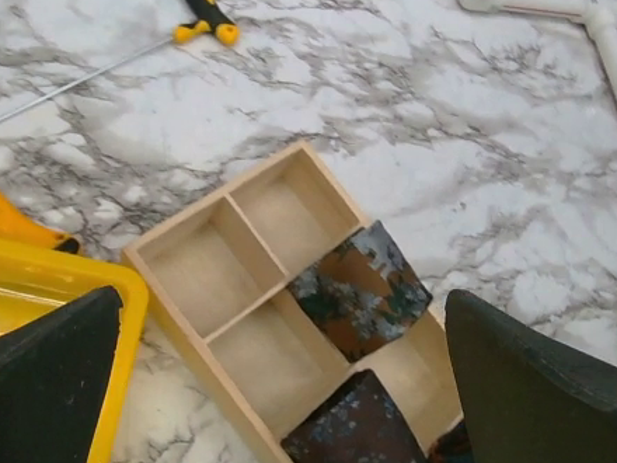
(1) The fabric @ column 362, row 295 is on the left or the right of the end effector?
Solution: right
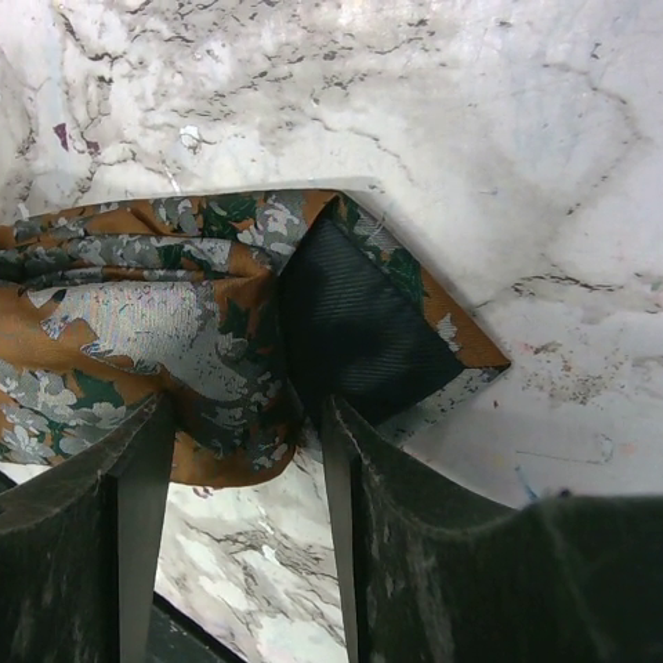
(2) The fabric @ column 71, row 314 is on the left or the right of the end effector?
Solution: left
